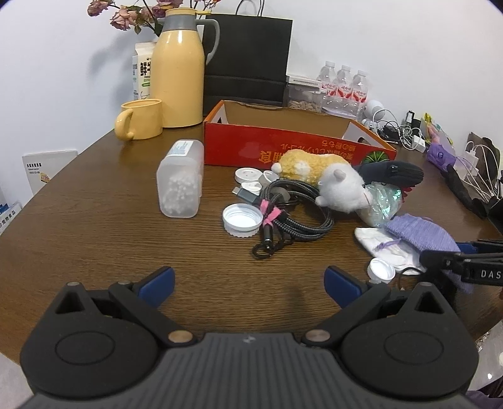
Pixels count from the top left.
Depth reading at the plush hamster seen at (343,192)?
0.233 m

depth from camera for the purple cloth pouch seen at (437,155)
0.575 m

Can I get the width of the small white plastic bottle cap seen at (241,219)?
0.040 m

